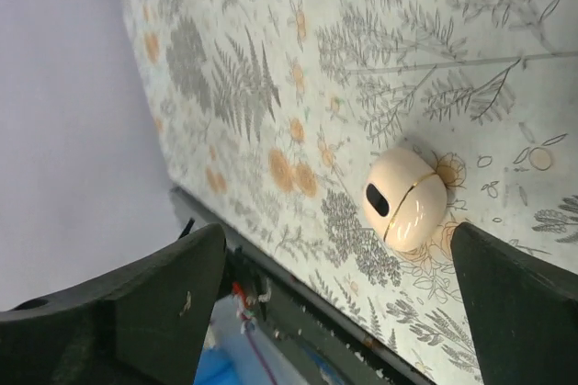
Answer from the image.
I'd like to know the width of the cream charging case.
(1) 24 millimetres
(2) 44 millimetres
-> (2) 44 millimetres
